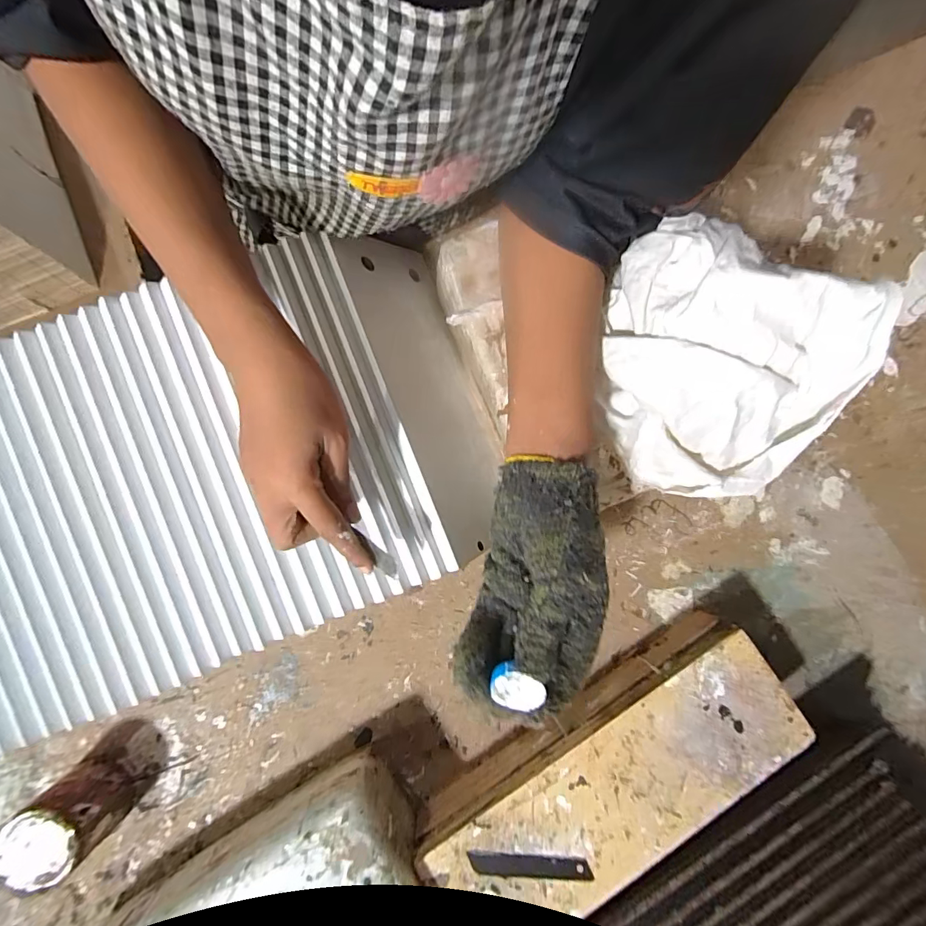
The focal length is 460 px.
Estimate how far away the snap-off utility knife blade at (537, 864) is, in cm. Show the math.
Edges: (469, 862), (591, 870)
Real size: about 9.5 cm
Size in the image = sqrt((591 - 469)^2 + (870 - 862)^2) = 122 px
Distance from the camera = focal length * real size / size in the image = 460 * 9.5 / 122 = 35.8 cm
